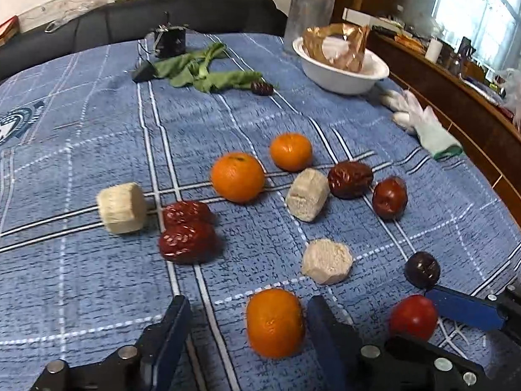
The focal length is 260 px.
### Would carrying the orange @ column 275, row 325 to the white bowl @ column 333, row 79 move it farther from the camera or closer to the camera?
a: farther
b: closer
a

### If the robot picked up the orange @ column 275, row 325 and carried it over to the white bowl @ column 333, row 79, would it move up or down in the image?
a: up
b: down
a

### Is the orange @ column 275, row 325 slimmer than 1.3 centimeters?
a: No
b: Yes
a

